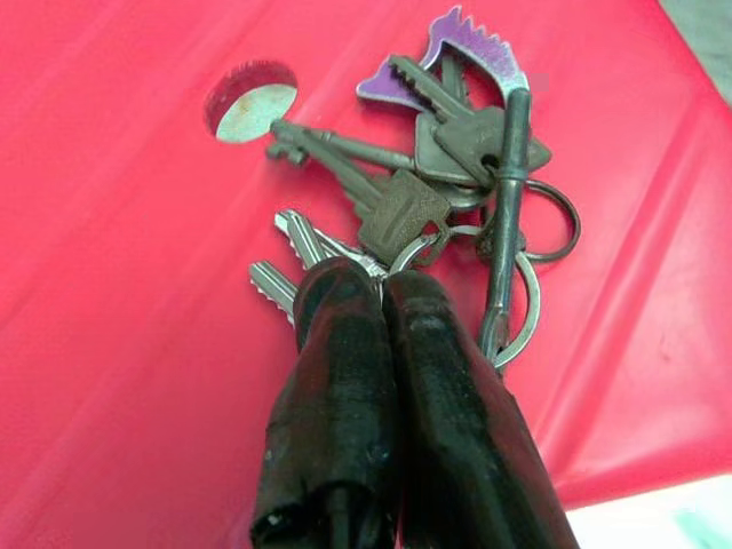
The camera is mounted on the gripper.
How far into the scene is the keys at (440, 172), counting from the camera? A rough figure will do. 12 centimeters
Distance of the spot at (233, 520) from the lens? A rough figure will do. 10 centimeters
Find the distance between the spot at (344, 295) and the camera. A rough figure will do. 8 centimeters
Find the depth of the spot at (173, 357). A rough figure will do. 12 centimeters
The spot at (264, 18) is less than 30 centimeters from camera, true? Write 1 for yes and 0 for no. 1
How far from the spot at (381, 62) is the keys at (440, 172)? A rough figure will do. 5 centimeters
